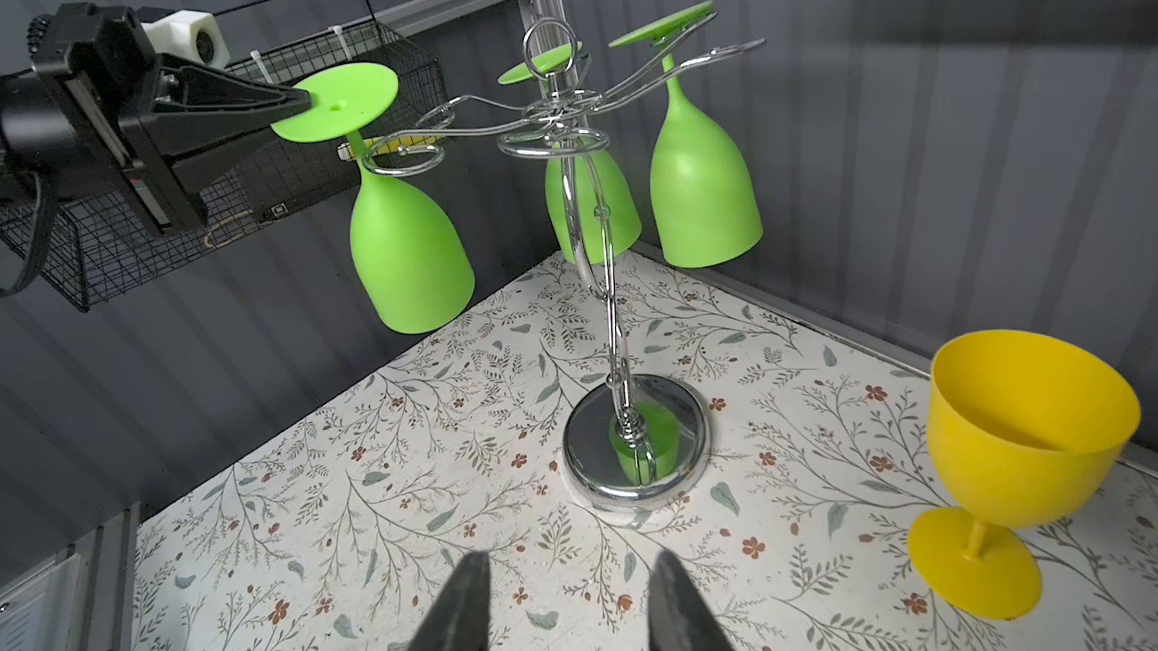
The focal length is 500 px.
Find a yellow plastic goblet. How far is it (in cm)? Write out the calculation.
Position in the image: (1036, 412)
Edges: (927, 582), (1064, 341)
Size in the image = √((1064 - 927)² + (582 - 341)²) = 277 px
Real size ≈ 18.4 cm
Distance = focal length · real size / size in the image = 500 · 18.4 / 277 = 33.2 cm
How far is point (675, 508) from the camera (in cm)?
44.3
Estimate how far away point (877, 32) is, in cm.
41.5
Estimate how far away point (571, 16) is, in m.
0.71
